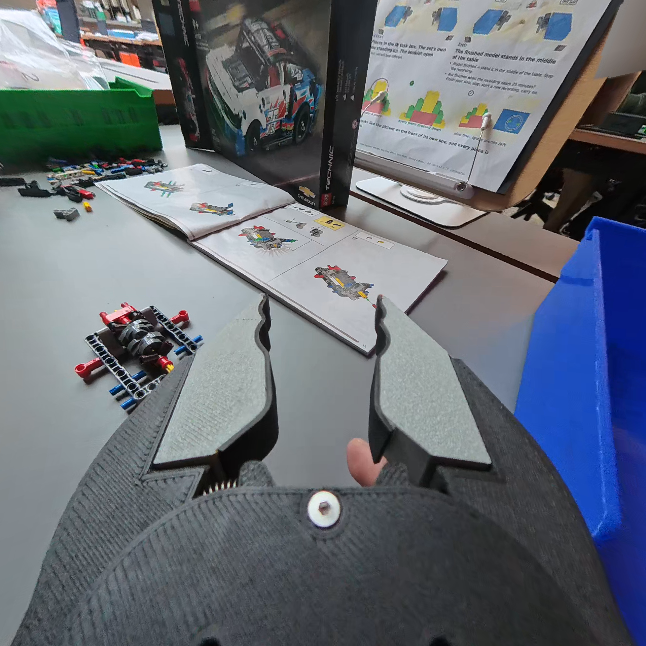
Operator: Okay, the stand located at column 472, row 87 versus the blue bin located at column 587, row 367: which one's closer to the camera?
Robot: It's the blue bin.
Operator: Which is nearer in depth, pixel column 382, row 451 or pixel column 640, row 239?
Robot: Going with pixel column 382, row 451.
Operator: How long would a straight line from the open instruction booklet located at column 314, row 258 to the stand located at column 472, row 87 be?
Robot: I get 0.309 metres.
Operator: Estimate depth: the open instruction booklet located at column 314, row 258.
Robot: The open instruction booklet located at column 314, row 258 sits about 0.333 metres away.
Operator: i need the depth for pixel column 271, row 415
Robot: The depth is 0.075 metres.
